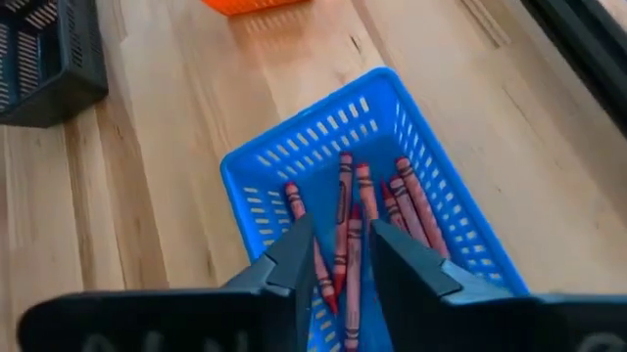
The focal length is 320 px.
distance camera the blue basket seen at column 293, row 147 0.199 m
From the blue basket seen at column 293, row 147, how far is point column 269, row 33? 0.127 m
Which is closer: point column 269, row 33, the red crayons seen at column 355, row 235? the red crayons seen at column 355, row 235
